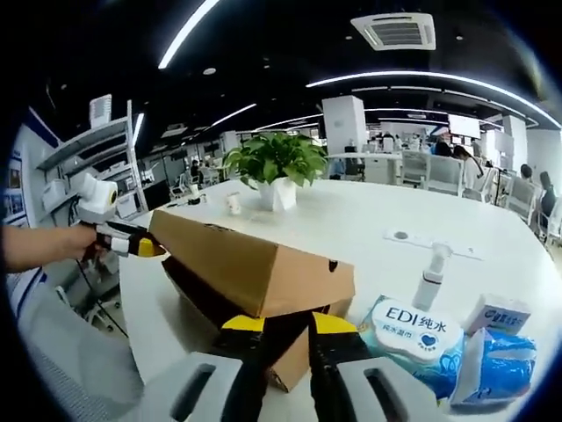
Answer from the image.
Give the depth of the spot at pixel [341, 185] relative to the camera. In cm, please.
Answer:
Approx. 98.2 cm.
Give the depth of the wipes pack located at [413, 330] relative to the camera. In cm, please.
Answer:
Approx. 13.5 cm.
Give the depth of the lid located at [250, 264] relative to the camera. In cm, please.
Answer:
Approx. 9.6 cm.
Give the depth of the spot at pixel [142, 311] relative to the camera. In cm, please.
Answer:
Approx. 26.8 cm.
Give the depth of the spot at pixel [359, 258] relative to the camera. In cm, please.
Answer:
Approx. 37.6 cm.
Give the depth of the spot at pixel [196, 148] relative to the camera. In cm, please.
Answer:
Approx. 568.3 cm.
Is the gap between the camera and the spot at pixel [407, 88] smaller than 100 cm? True or false?
Answer:
False.
I need the actual distance from the spot at pixel [359, 258] to the wipes pack located at [413, 330], not the on-screen one. In cm, please.
Answer:
Approx. 24.6 cm.
